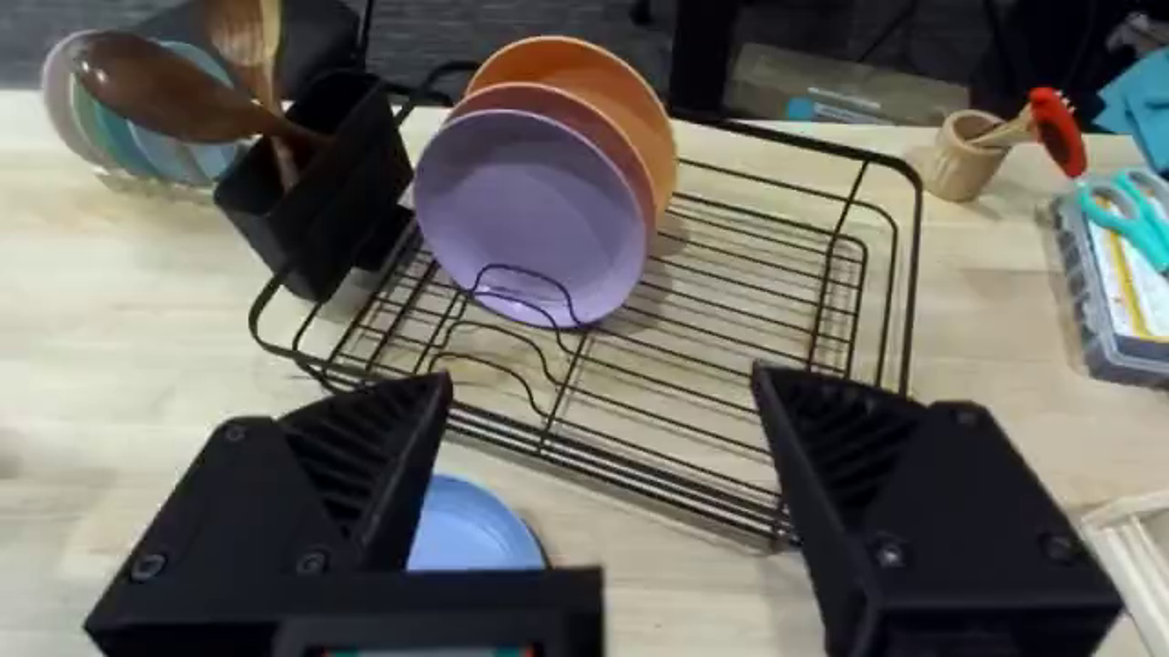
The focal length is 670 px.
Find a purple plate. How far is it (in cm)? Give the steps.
Pixel: (525, 201)
Edges: (431, 140), (627, 294)
Apparent size = √((627 - 431)² + (294 - 140)²) = 249 px
Physical size ≈ 17.4 cm
Distance = focal length × physical size / apparent size = 670 × 17.4 / 249 = 46.8 cm
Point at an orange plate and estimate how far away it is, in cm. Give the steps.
Pixel: (561, 62)
Edges: (502, 49), (677, 162)
Apparent size = √((677 - 502)² + (162 - 49)²) = 208 px
Physical size ≈ 15.1 cm
Distance = focal length × physical size / apparent size = 670 × 15.1 / 208 = 48.6 cm
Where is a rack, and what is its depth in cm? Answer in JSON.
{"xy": [777, 283], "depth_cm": 56.4}
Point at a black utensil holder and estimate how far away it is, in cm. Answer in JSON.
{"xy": [322, 227], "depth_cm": 47.6}
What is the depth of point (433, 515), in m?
0.45
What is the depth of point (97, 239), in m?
0.59
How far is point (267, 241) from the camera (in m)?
0.45
